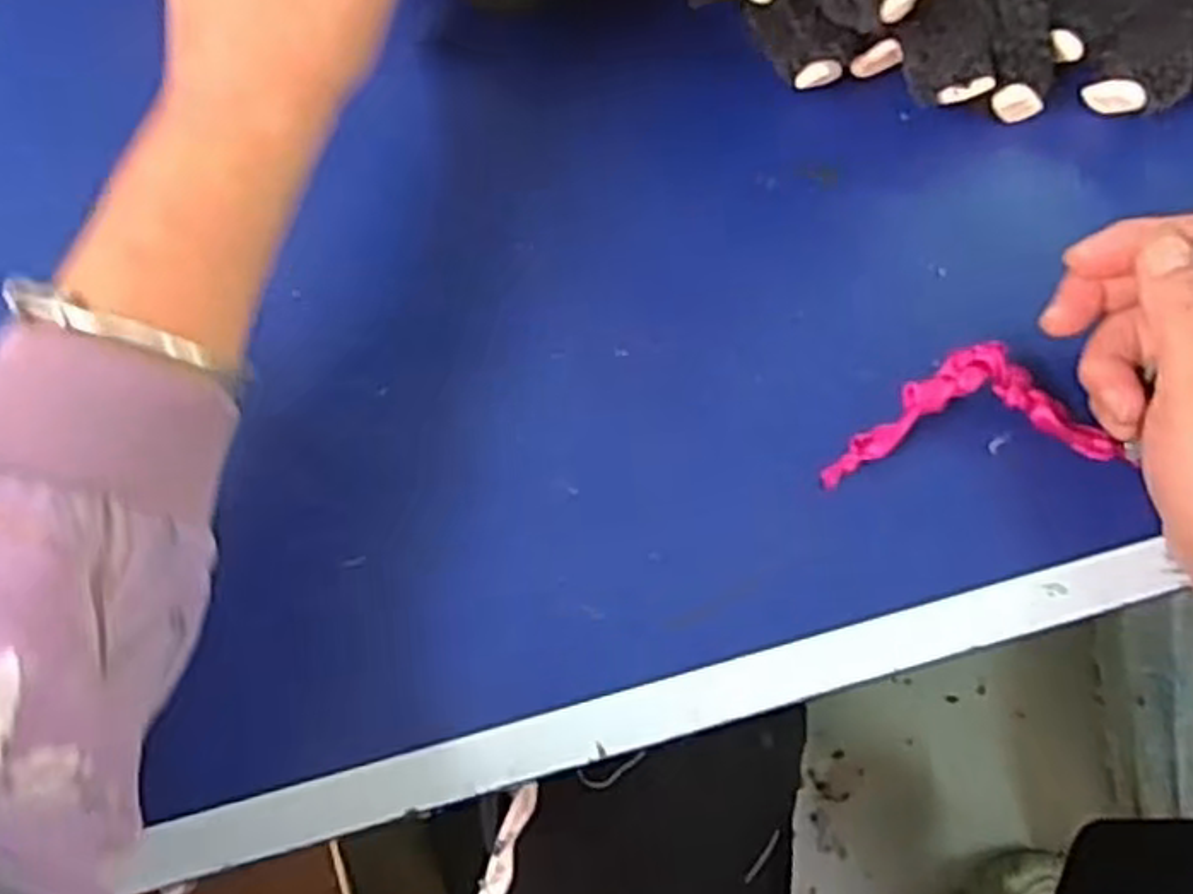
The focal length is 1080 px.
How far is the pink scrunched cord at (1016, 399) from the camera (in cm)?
39.1
